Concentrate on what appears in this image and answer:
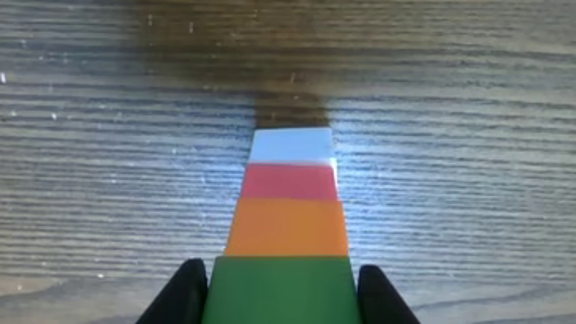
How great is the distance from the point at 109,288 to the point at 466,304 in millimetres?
137

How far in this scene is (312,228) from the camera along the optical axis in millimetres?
107

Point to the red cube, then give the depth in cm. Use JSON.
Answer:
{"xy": [290, 179], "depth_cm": 13.1}

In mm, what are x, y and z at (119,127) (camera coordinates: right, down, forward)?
(-57, -12, 174)

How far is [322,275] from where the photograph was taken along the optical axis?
0.09m

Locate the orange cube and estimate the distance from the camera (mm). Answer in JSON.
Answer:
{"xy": [290, 228], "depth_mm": 107}

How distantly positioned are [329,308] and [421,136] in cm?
10.4

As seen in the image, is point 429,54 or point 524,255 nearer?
point 429,54

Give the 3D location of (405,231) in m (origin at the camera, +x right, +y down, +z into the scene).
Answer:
(0.043, 0.025, 0.189)

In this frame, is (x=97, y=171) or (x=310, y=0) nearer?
(x=310, y=0)

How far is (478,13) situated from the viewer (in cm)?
15.8

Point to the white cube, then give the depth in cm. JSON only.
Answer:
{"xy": [293, 144], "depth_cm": 15.7}

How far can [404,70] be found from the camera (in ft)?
0.54

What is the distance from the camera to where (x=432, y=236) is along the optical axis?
19.0cm

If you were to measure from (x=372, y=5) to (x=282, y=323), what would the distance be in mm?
110

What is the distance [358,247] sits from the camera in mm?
192

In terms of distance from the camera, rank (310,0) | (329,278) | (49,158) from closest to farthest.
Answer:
(329,278) < (310,0) < (49,158)

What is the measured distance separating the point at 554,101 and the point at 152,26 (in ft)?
0.44

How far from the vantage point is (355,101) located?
170 millimetres

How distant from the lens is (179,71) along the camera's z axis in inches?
6.56
